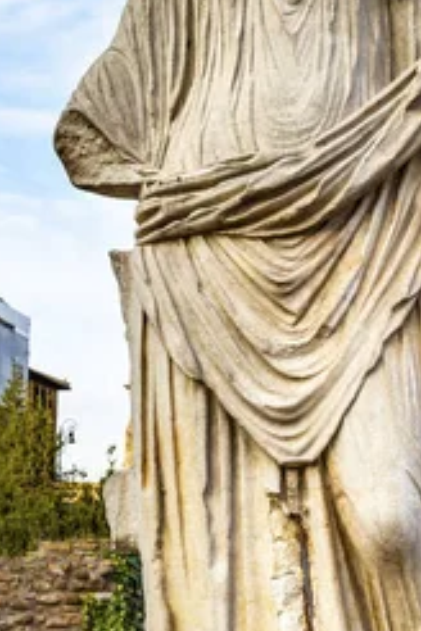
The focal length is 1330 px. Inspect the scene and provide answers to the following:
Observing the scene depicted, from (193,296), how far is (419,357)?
52 cm

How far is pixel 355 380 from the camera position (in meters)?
2.83

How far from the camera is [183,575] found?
2957 millimetres

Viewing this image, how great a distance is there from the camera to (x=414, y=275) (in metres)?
2.95

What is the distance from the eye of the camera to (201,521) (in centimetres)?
293

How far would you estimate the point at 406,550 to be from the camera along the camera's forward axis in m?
2.76

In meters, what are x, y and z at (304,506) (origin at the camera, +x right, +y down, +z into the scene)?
(0.20, 0.41, 2.85)

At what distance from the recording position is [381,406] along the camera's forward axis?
9.26 ft

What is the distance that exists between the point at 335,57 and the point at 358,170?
36 cm

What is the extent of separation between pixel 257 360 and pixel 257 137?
54 centimetres

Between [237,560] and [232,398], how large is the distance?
1.14 feet

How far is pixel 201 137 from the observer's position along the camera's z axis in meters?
3.16

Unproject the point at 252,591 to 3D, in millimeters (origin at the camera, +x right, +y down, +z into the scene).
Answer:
(92, 588, 2884)

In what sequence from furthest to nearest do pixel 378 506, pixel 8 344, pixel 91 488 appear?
1. pixel 8 344
2. pixel 91 488
3. pixel 378 506

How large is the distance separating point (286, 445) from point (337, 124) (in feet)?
2.43

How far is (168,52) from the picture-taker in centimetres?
344

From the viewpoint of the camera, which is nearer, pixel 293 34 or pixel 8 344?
pixel 293 34

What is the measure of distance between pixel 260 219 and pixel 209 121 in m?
0.34

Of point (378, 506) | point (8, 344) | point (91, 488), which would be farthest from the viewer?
point (8, 344)

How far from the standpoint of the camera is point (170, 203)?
3067 mm

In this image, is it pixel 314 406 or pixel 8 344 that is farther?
pixel 8 344

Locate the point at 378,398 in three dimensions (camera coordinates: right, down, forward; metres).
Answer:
(0.36, 0.18, 2.83)

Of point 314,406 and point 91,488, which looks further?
point 91,488
